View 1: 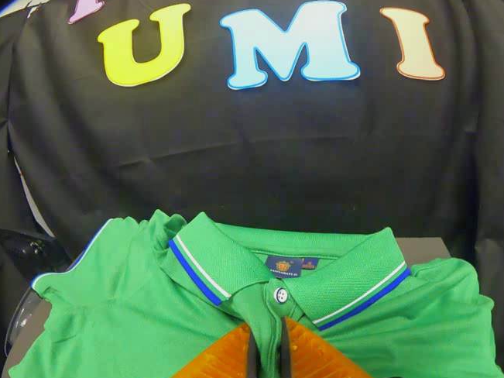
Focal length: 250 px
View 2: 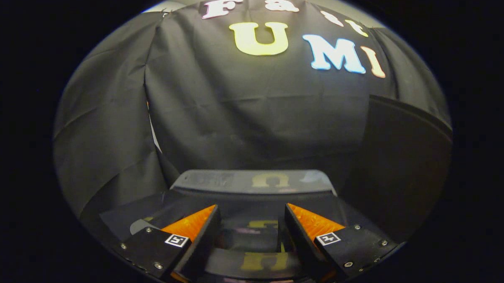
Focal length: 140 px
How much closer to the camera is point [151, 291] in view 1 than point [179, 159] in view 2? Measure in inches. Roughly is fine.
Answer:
19 in
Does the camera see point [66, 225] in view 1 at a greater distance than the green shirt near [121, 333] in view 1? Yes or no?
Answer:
yes
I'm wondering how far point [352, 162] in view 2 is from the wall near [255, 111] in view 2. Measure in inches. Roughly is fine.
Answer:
28 in
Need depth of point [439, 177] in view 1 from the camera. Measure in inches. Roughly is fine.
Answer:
25 in
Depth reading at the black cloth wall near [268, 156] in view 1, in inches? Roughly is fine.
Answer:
28 in
